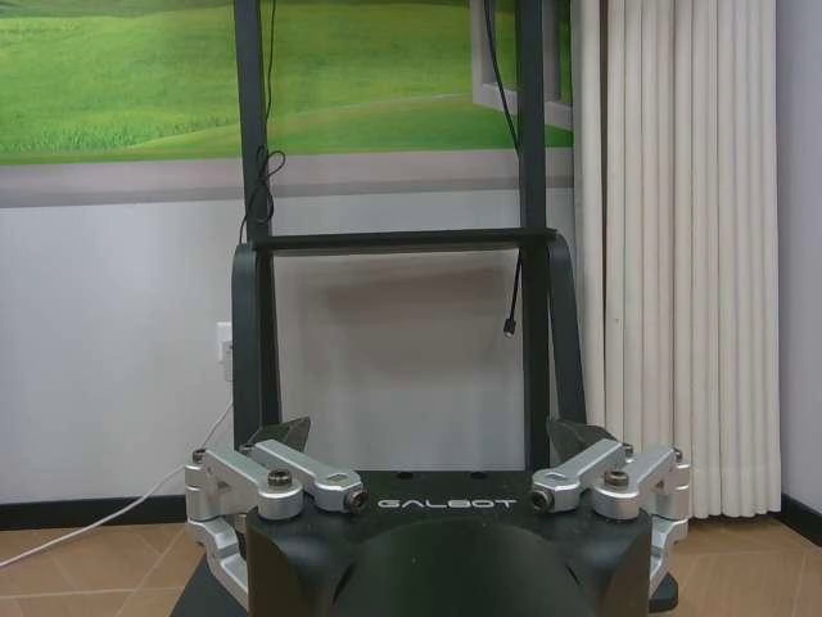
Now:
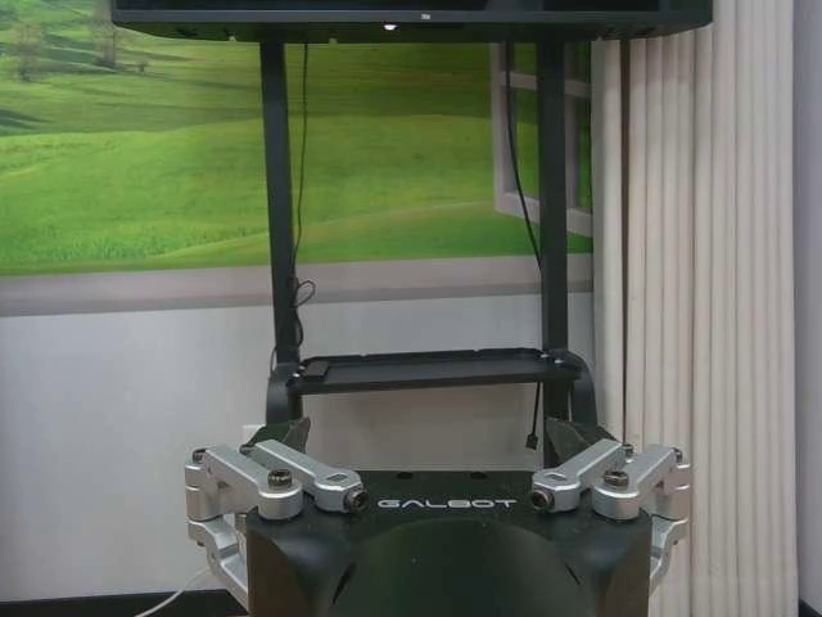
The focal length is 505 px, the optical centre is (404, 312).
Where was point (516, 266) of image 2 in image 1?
[496, 160]
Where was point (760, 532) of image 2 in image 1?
[744, 422]
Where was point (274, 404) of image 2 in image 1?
[240, 271]
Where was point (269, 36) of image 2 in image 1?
out of view
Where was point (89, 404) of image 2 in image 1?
[58, 300]
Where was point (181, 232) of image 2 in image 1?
[153, 122]
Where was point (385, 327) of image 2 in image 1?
[362, 221]
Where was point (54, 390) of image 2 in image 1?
[22, 285]
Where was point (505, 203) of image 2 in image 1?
[484, 95]
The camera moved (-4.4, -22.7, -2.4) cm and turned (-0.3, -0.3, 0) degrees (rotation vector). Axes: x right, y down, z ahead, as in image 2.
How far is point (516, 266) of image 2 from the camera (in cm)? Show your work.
In image 1: (496, 160)
Lens distortion: small
Without the rotation = (496, 160) rotated by (0.3, 0.3, 0) degrees = (499, 157)
Parallax in y = 157 - 266 = -109 px
Pixels from centre = 157 - 312 = -155 px
Depth = (focal length * move down - pixels from centre * move ahead) / parallax = (505 * (-22.7) - (-155) * (-2.4)) / (-109) = (-11463.5 - 372) / (-109) = -11835.5 / (-109) = 108.6 cm
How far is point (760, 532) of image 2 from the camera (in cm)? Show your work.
In image 1: (744, 422)
Lens distortion: small
Without the rotation = (744, 422) rotated by (0.3, 0.3, 0) degrees = (747, 420)
Parallax in y = 420 - 532 = -112 px
Pixels from centre = 420 - 312 = 108 px
Depth = (focal length * move down - pixels from centre * move ahead) / parallax = (505 * (-22.7) - 108 * (-2.4)) / (-112) = (-11463.5 - (-259.2)) / (-112) = -11204.3 / (-112) = 100.0 cm
